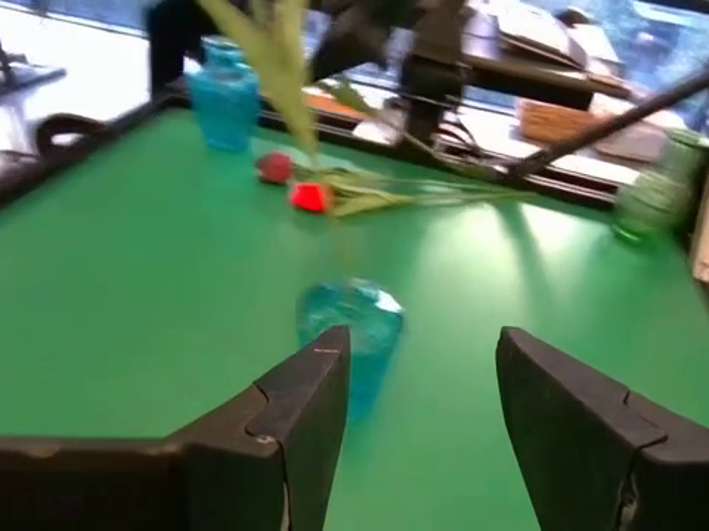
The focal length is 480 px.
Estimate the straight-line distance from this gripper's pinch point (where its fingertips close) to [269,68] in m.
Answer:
0.20

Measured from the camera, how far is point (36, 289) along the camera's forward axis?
1.318ft

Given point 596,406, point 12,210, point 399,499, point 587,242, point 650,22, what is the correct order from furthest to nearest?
point 650,22
point 587,242
point 12,210
point 399,499
point 596,406

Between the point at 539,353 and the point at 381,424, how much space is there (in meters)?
0.27

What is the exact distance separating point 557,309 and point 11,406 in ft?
1.49

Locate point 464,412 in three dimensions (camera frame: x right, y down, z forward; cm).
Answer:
(8.3, 11.1, 35.7)

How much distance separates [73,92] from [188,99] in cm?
254.3

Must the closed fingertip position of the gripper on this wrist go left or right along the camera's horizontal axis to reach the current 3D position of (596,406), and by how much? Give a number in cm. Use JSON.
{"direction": "right", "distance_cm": 2.1}

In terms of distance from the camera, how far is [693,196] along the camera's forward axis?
569mm

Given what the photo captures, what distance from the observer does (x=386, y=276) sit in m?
0.47

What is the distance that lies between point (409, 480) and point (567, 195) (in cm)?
47.4

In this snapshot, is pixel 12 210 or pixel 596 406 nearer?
pixel 596 406

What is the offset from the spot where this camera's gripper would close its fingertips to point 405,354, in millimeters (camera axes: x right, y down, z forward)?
(29, 54, 285)

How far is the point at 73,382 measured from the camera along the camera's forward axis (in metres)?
0.34

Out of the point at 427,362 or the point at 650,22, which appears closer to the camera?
the point at 427,362

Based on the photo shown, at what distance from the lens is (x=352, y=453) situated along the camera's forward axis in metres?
0.32

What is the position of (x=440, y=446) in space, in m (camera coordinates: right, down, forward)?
(0.061, 0.127, 0.332)

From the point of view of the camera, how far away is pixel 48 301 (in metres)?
0.39

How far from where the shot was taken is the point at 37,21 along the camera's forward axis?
3593mm

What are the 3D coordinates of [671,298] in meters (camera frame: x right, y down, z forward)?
(0.342, 0.036, 0.501)

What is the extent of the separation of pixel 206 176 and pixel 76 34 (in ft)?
12.31

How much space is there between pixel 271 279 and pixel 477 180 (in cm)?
34.5

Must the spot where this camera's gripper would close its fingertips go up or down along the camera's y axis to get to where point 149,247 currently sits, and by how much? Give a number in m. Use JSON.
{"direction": "up", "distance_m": 0.038}

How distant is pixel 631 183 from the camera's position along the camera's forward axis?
566mm

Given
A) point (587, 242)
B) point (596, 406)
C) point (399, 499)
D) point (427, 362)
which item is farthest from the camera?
point (587, 242)

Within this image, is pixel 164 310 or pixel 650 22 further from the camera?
pixel 650 22

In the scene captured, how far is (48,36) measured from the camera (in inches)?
134.54
